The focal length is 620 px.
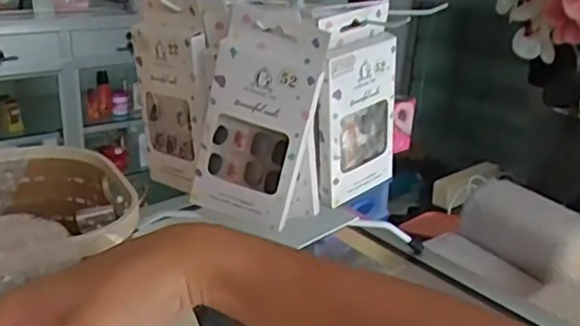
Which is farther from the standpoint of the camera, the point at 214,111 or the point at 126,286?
the point at 214,111

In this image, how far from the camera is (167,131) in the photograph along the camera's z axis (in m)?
0.464

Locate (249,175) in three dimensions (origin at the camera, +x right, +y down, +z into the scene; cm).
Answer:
(-2.8, 0.8, 42.8)

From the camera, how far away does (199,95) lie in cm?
42.6

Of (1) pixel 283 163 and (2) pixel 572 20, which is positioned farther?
(2) pixel 572 20

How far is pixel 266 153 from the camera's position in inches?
16.48

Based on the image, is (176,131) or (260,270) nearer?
(260,270)

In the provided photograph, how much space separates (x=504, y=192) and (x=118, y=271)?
61.0 cm

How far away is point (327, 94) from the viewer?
0.425 metres

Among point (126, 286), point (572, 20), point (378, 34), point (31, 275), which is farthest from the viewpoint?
point (572, 20)

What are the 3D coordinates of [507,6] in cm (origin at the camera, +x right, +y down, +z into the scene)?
(43.4, -31.4, 122.6)

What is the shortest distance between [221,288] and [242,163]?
158 mm

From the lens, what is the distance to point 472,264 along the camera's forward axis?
77.4 cm

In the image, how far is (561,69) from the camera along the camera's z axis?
1.164 meters

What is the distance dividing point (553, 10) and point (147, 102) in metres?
0.873

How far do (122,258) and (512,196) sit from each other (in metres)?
0.609

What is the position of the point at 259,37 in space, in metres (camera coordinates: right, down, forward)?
(-0.020, -0.082, 0.406)

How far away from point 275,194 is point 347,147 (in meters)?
0.074

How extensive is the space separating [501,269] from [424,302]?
522mm

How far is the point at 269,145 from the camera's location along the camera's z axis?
16.36 inches

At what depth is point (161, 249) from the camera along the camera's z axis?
0.263 meters

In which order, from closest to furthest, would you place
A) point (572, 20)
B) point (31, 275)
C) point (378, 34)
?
point (31, 275) → point (378, 34) → point (572, 20)

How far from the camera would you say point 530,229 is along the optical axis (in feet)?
2.358
